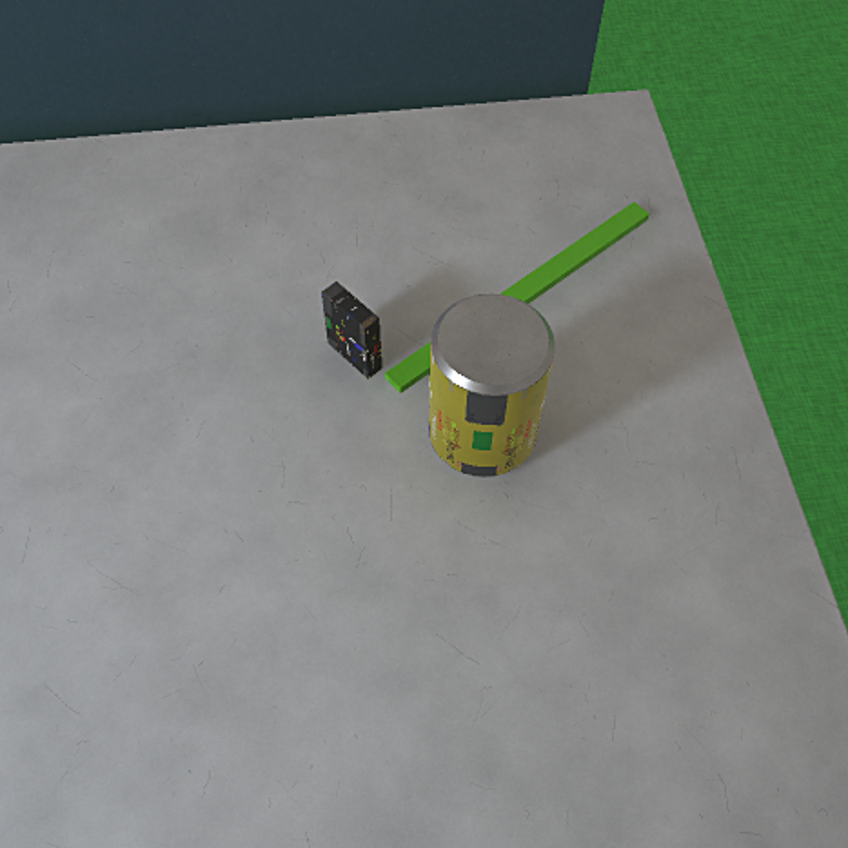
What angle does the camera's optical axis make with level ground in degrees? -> 59 degrees
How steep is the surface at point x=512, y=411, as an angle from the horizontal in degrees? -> 90 degrees
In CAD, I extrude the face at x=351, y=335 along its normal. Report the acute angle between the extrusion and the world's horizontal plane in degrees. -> 0 degrees
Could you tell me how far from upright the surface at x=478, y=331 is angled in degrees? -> 90 degrees
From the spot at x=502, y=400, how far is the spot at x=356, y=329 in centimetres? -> 13.3 cm
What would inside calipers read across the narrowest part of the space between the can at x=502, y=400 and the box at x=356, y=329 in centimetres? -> 5.1 cm
